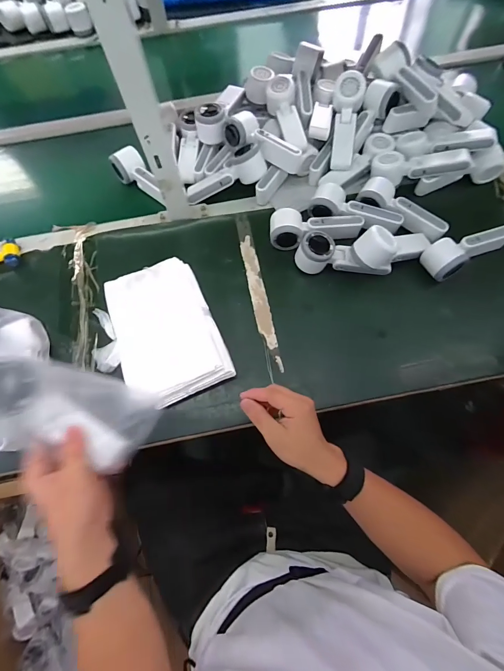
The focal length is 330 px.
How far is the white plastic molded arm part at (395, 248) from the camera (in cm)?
55.7
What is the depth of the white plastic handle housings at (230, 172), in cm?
63.4
